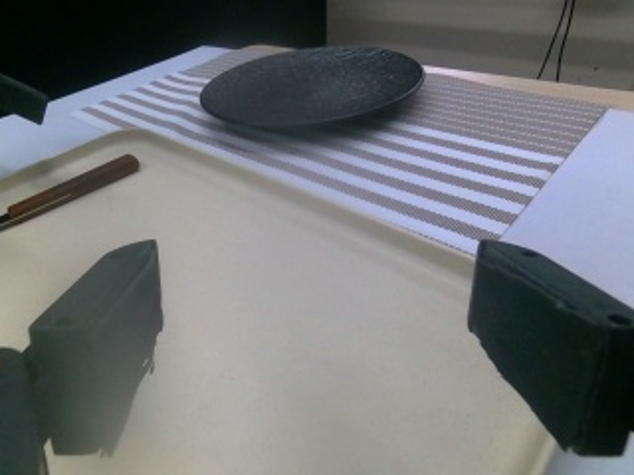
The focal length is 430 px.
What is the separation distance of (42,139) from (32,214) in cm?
16.1

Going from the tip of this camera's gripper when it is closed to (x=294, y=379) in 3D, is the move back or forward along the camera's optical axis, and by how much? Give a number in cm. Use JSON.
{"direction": "forward", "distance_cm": 6.1}

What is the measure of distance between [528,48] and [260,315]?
57.03 inches

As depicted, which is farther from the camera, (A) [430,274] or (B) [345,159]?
(B) [345,159]

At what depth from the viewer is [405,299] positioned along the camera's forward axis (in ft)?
0.670

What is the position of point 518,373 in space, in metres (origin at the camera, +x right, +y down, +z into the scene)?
(0.038, 0.026, 0.085)

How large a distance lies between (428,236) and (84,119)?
383 mm

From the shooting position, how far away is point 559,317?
0.243 feet

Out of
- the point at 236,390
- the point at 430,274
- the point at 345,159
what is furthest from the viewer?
the point at 345,159

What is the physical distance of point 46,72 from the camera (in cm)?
71.4

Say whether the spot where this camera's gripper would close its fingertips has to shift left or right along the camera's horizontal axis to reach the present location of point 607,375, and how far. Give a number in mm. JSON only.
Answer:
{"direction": "right", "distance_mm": 45}

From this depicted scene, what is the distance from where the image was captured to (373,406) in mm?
162

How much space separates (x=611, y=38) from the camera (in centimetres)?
124.4

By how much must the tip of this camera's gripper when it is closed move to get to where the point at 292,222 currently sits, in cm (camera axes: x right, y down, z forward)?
(-1.3, -1.5, 14.5)

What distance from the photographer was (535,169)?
293 mm

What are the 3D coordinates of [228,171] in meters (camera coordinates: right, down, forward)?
(-0.064, -0.048, 0.305)

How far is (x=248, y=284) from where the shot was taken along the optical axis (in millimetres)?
219

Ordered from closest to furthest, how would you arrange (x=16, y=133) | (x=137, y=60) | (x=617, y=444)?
(x=617, y=444), (x=16, y=133), (x=137, y=60)

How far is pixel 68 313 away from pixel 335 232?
0.190m

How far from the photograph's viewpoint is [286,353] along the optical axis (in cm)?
18.4

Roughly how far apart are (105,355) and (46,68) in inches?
33.35

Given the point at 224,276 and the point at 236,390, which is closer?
the point at 236,390

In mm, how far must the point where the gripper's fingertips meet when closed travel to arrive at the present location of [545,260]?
52

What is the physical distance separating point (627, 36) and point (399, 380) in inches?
57.04

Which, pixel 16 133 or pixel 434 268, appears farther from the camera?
pixel 16 133

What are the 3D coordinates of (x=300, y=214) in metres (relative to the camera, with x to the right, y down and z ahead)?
(-0.011, -0.014, 0.263)

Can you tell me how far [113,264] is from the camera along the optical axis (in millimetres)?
80
